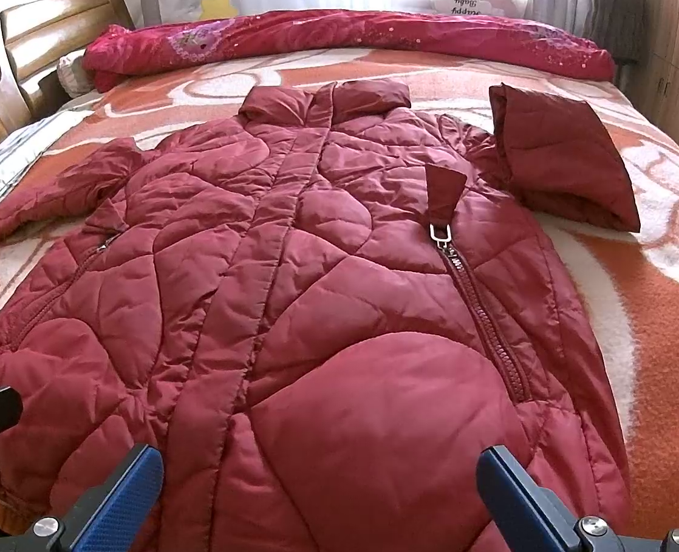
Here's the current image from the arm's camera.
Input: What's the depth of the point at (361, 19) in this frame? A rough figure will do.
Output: 94 cm
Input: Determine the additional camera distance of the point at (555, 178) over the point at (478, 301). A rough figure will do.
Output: 8 cm
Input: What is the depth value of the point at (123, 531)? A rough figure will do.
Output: 7 cm
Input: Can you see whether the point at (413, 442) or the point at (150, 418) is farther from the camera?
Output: the point at (150, 418)
